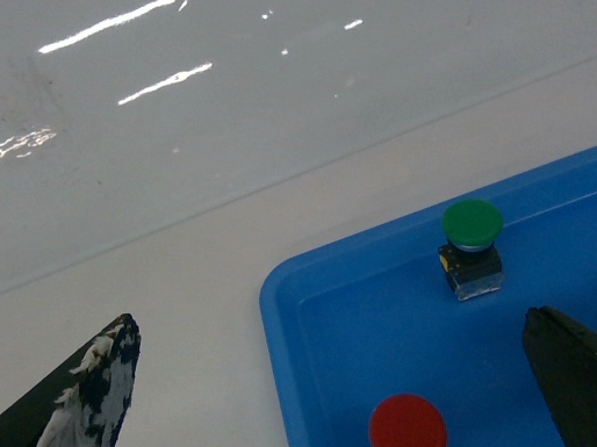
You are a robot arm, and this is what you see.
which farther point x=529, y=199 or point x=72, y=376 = point x=529, y=199
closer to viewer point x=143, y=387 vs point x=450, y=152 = point x=143, y=387
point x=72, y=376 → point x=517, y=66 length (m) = 0.535
